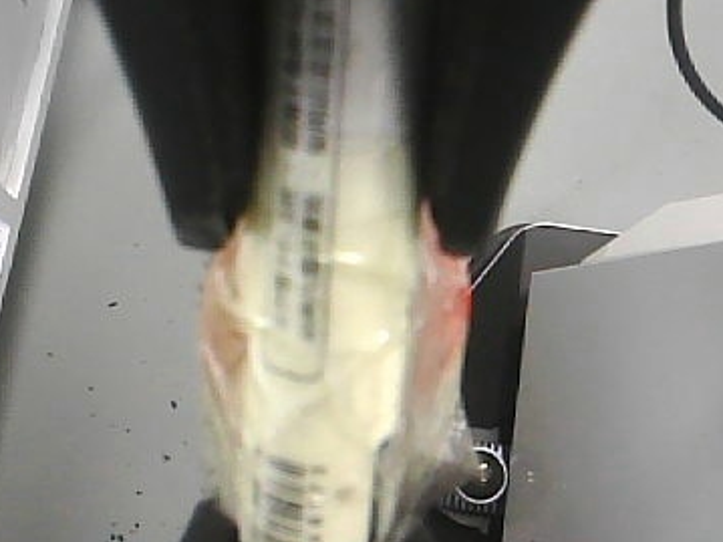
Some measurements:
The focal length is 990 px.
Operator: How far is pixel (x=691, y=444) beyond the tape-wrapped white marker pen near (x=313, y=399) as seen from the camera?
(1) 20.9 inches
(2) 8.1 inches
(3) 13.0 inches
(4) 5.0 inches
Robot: (1) 20.9 inches
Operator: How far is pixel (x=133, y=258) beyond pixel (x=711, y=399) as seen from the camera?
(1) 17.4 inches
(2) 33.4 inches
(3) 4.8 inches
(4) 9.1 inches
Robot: (1) 17.4 inches
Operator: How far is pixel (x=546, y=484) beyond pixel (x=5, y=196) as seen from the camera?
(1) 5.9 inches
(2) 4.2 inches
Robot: (1) 5.9 inches
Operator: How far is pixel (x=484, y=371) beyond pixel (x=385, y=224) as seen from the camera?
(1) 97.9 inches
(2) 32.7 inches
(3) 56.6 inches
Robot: (2) 32.7 inches
